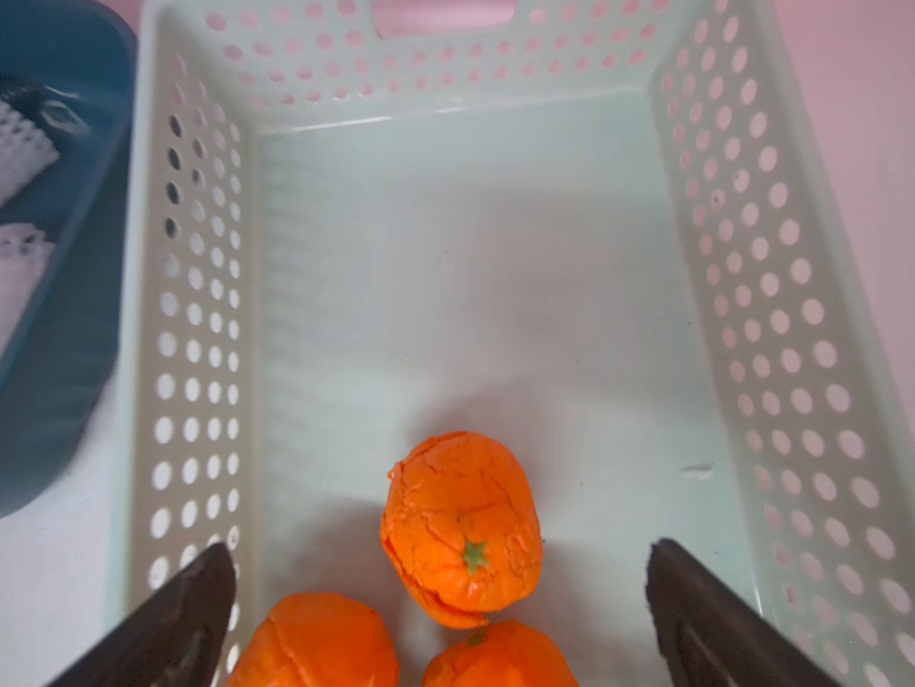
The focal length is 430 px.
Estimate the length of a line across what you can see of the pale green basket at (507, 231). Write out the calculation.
Actual size ≈ 25.7 cm
Edge pixels: (122, 320), (869, 320)
Apparent size = 869 - 122 = 747 px
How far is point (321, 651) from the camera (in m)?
0.15
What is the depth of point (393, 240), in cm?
23.9
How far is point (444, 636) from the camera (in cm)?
19.8
